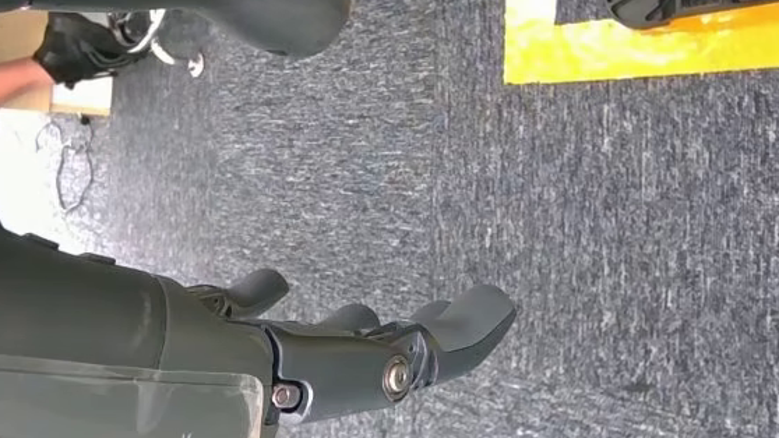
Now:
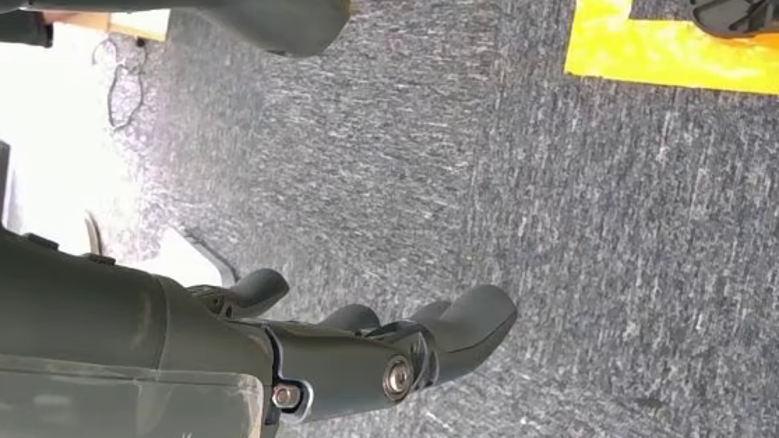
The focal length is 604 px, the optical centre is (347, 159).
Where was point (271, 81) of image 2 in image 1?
[223, 137]
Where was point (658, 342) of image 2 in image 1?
[634, 326]
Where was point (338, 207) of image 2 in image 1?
[305, 250]
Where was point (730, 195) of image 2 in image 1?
[675, 173]
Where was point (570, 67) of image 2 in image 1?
[509, 78]
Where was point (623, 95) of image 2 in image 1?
[562, 96]
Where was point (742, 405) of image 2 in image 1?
[723, 372]
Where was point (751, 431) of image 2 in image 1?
[736, 396]
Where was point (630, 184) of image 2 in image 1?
[582, 179]
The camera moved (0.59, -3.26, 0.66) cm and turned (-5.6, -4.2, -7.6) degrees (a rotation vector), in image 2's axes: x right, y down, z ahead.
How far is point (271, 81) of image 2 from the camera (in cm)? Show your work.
Same point in image 1: (223, 137)
Lens distortion: small
With the camera's turn undone = (223, 137) rotated by (5.6, 4.2, 7.6) degrees = (275, 65)
Disparity in y = 65 - 81 = -16 px
Pixels from centre = 65 - 159 = -94 px
Depth = (focal length · move down - pixels from centre · move ahead) / disparity = (604 · (-3.26) - (-94) · 0.66) / (-16) = (-1969.04 - (-62.04)) / (-16) = -1907 / (-16) = 119.2 cm
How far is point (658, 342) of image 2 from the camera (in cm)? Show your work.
Same point in image 1: (634, 326)
Lens distortion: small
With the camera's turn undone = (634, 326) rotated by (5.6, 4.2, 7.6) degrees = (661, 308)
Disparity in y = 308 - 342 = -34 px
Pixels from centre = 308 - 159 = 149 px
Depth = (focal length · move down - pixels from centre · move ahead) / disparity = (604 · (-3.26) - 149 · 0.66) / (-34) = (-1969.04 - 98.34) / (-34) = -2067.38 / (-34) = 60.8 cm
